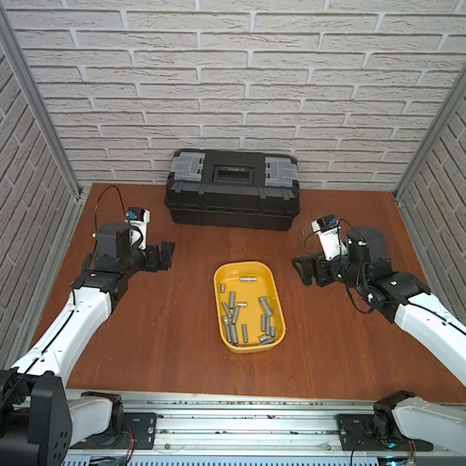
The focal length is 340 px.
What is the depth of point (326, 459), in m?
0.73
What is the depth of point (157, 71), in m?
0.94
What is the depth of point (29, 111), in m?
0.98
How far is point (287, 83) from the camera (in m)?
0.96
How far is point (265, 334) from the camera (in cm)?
89.0
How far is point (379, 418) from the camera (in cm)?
66.9
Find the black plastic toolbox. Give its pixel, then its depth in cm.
(211, 188), 100.6 cm
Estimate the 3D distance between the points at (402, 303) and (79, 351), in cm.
50.8
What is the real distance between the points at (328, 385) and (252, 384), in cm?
18.5
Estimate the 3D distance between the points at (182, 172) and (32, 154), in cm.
43.9
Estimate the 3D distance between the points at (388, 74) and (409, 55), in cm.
6.4
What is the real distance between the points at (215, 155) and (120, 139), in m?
0.32
